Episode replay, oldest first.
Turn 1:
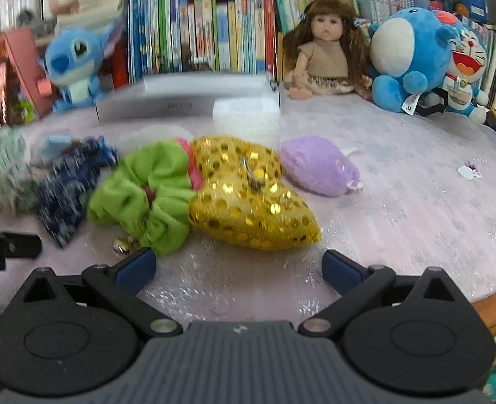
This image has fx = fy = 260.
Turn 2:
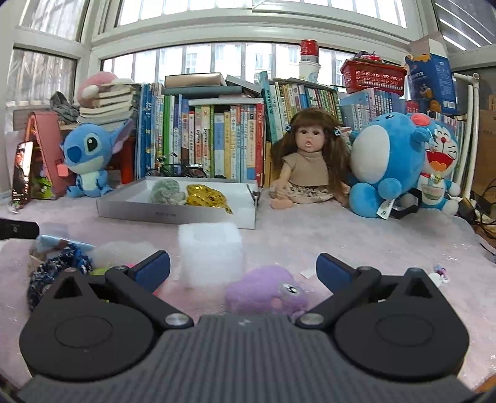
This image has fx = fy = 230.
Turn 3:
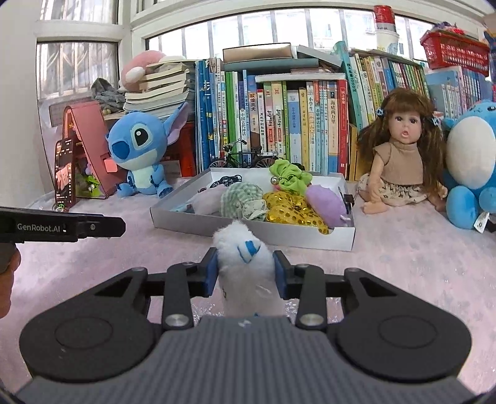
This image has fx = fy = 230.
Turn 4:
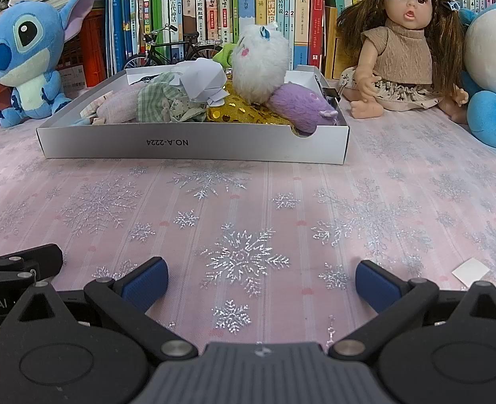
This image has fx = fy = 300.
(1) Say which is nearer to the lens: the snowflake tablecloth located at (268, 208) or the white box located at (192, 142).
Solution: The snowflake tablecloth
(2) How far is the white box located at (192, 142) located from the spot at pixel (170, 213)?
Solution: About 6.8 centimeters
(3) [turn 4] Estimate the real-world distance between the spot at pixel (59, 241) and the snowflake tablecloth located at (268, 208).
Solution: About 14.6 centimeters
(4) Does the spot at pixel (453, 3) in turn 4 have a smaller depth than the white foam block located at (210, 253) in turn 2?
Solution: No
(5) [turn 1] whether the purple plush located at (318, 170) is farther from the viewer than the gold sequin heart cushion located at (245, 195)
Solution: Yes
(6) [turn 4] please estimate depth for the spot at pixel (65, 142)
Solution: About 24.2 centimeters
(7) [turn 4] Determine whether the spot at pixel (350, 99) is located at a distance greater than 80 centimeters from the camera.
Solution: No
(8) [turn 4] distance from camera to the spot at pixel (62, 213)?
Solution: About 19.3 centimeters
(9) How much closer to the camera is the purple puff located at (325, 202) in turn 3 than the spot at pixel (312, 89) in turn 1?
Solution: 19.3 centimeters
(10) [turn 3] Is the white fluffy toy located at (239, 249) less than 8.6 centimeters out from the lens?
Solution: No
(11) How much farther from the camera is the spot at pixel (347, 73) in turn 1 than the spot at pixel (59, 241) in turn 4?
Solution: 31.7 centimeters
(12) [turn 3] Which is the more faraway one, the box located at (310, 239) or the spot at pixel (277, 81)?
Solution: The spot at pixel (277, 81)
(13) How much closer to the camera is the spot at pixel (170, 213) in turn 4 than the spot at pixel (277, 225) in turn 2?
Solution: 19.7 centimeters
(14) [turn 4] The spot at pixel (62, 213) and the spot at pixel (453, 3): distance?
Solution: About 49.9 centimeters
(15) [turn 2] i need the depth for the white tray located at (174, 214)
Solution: About 36.3 centimeters
